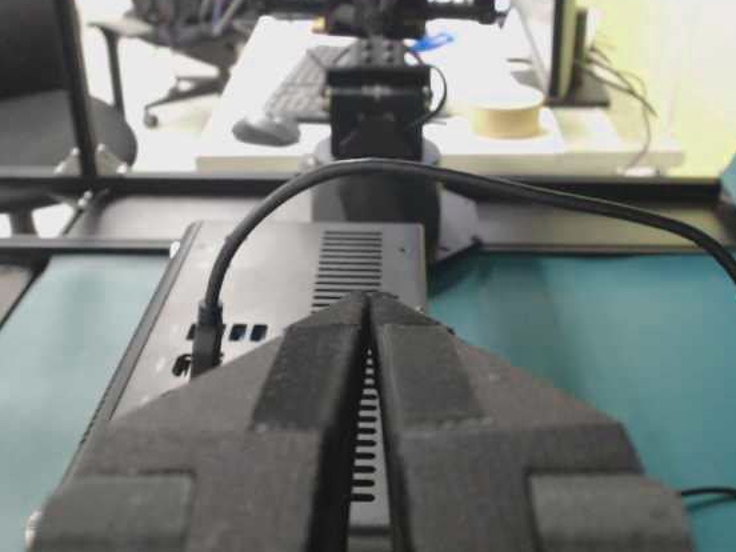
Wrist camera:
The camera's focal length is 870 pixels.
Determine whether the spot at <694, 419> is positioned farther from the camera than the spot at <30, 178>.
Answer: no
Depth of the spot at <8, 63> minus depth of the spot at <611, 336> (cm)? Don't use digits.
Answer: one hundred fourteen centimetres
How far are the spot at <694, 419> and the spot at <611, 336> from each other (cm)? Don't use digits.
Answer: eleven centimetres
What's the distance to the spot at <714, 306> from the camera position (cm)? Don't use digits.
Answer: seventy-five centimetres
I'm checking: the spot at <494, 98> further than 250 centimetres from the camera?
Answer: no
60 centimetres: is the spot at <228, 148> farther than that from the camera?
Answer: yes
